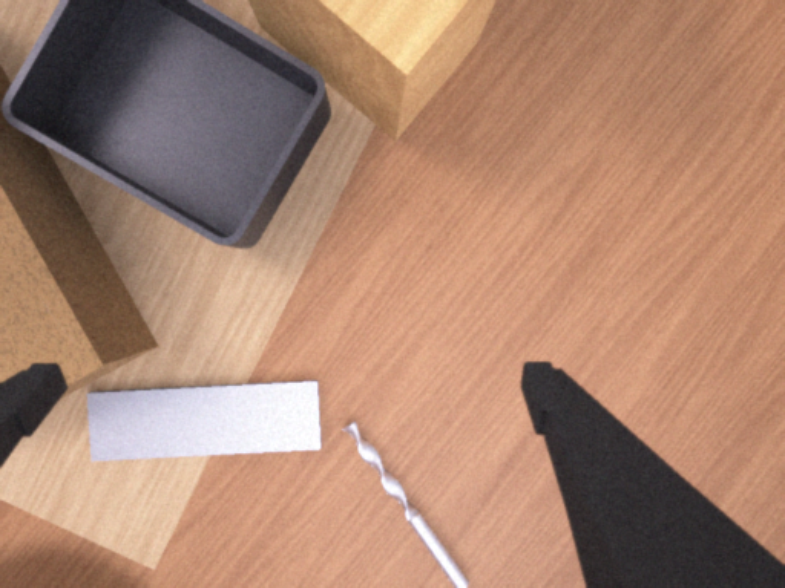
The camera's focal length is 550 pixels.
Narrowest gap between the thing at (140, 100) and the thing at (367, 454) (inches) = 3
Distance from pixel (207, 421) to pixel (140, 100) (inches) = 5
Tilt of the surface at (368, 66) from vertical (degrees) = 0
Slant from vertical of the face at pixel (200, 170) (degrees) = 90
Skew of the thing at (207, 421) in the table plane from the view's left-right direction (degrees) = 3
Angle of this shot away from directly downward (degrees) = 3
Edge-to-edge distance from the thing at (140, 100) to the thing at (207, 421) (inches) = 2
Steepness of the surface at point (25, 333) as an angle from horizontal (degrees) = 24
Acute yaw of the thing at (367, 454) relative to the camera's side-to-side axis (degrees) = 55
